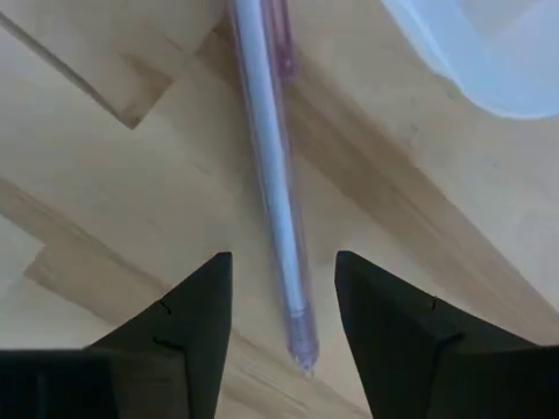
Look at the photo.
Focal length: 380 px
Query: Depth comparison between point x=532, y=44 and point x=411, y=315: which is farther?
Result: point x=532, y=44
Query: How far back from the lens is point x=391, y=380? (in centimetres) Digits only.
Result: 7.6
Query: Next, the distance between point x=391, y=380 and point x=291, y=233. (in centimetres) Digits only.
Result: 4.5
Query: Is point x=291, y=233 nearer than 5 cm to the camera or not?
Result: No
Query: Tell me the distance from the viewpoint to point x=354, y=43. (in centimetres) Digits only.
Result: 9.3
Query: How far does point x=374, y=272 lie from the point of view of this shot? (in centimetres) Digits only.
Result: 9.1
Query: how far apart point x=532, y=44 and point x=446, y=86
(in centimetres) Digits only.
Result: 2.2
